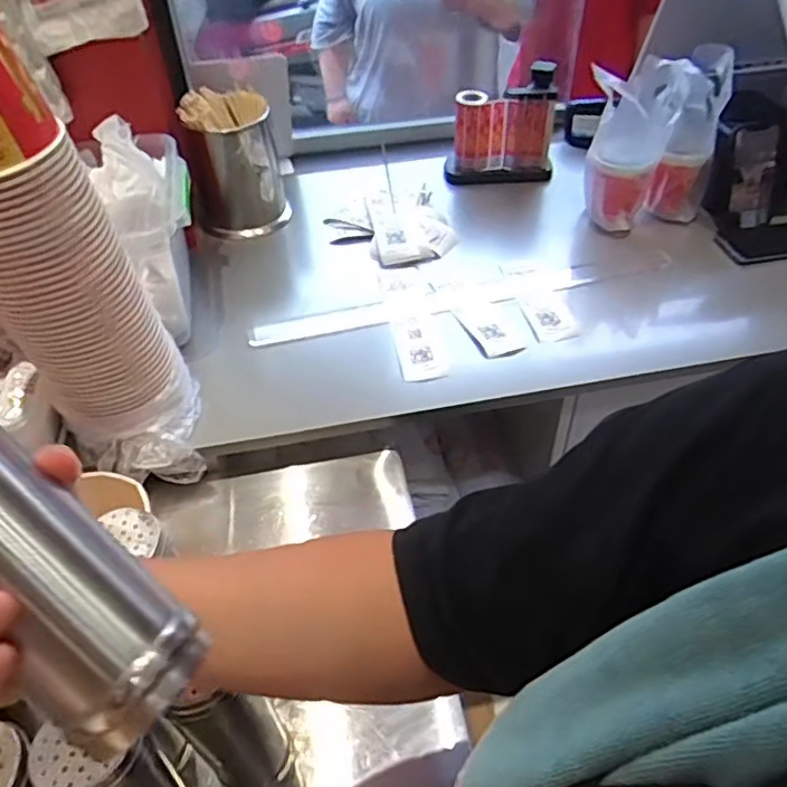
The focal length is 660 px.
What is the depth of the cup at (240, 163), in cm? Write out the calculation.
Edges: (206, 87), (243, 238)
True size ≈ 23.8 cm
Size in pixels = √((243 - 206)² + (238 - 87)²) = 155 px
Depth = focal length · true size / size in pixels = 660 · 23.8 / 155 = 101.3 cm
